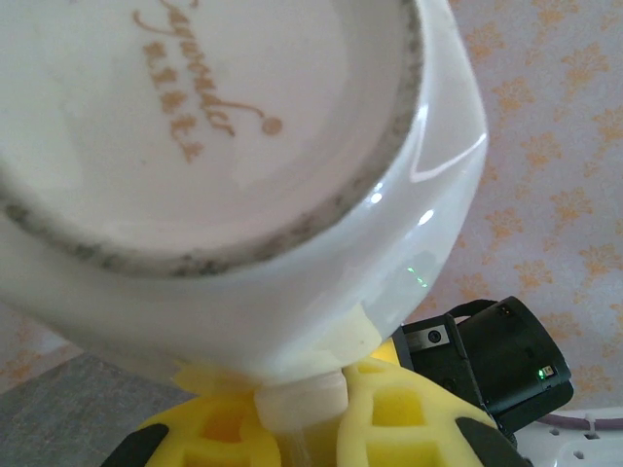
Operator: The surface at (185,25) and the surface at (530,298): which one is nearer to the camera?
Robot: The surface at (185,25).
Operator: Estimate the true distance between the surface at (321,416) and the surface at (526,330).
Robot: Approx. 8.1 inches.
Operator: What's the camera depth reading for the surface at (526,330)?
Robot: Approx. 9.0 inches.
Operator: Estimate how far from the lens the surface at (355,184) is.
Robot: Approx. 2.1 inches.
